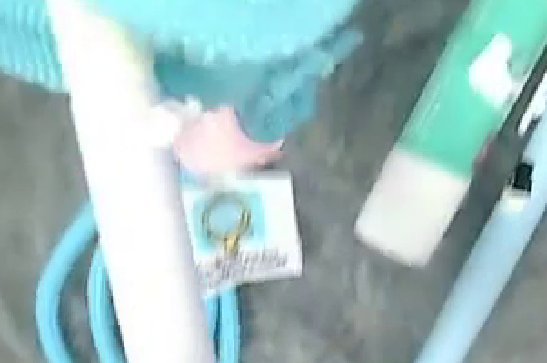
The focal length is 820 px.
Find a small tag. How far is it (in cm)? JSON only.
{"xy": [242, 218], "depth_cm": 20.7}
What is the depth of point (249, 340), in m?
0.22
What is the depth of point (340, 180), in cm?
20.6
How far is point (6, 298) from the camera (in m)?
0.21
